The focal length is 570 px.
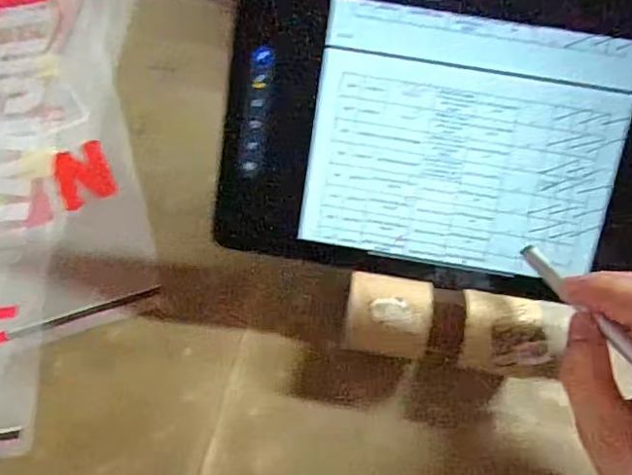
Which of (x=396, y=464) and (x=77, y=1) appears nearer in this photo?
(x=396, y=464)

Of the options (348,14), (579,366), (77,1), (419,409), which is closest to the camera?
(579,366)

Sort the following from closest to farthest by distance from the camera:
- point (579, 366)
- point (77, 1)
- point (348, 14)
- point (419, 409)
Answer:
point (579, 366)
point (348, 14)
point (419, 409)
point (77, 1)

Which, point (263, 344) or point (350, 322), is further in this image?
point (263, 344)

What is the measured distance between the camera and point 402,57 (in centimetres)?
28.6

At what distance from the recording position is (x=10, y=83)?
1.418 ft

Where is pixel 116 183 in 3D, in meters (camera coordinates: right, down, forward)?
(-0.134, -0.036, 0.385)

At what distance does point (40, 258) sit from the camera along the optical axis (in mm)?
361

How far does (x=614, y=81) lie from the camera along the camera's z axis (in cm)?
27.6

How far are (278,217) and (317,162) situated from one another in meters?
0.037

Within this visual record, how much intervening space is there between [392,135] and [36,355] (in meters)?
0.237

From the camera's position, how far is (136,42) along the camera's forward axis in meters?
0.444

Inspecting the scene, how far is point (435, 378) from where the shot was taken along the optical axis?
31.4 centimetres

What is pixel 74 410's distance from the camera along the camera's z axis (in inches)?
12.35

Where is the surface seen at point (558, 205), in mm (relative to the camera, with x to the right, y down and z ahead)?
(127, -17, 294)

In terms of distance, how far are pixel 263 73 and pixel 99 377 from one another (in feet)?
0.626

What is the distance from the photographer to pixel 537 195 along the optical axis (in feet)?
0.965

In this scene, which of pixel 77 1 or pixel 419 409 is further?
pixel 77 1

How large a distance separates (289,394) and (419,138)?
0.155m

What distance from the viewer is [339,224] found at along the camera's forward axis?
1.013 ft

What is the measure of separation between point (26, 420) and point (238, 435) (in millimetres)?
117

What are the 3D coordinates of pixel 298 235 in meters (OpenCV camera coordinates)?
(-0.009, -0.001, 0.310)

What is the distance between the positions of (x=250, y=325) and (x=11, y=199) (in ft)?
0.612
